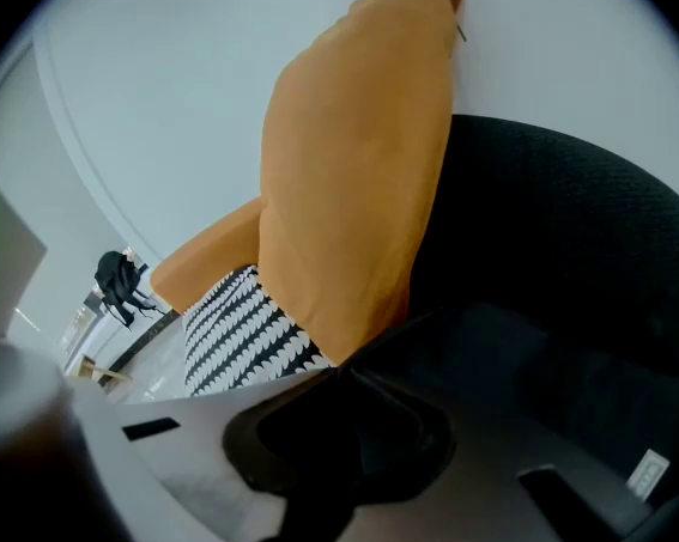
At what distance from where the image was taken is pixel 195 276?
1.453ft

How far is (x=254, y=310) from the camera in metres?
0.391

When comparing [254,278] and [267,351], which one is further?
[254,278]

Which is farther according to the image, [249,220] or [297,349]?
[249,220]

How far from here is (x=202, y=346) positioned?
367 mm

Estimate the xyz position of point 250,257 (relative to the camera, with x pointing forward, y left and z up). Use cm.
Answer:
(50.7, 26.3, 3.9)

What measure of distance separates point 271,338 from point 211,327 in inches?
7.96

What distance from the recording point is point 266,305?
39.2 centimetres

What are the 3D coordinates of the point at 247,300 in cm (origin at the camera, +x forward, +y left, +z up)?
(41.8, 22.8, -7.4)

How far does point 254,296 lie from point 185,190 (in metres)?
0.771

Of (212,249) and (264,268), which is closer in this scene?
(264,268)

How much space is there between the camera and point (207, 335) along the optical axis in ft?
1.249

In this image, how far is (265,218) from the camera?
0.314m

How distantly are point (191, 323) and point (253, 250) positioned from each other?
298 millimetres

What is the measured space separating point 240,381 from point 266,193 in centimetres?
34.5

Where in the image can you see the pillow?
(353,166)

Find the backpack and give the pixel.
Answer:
(117, 278)

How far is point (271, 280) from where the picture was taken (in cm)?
34.0

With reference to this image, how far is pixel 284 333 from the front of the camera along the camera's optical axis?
33.3 centimetres
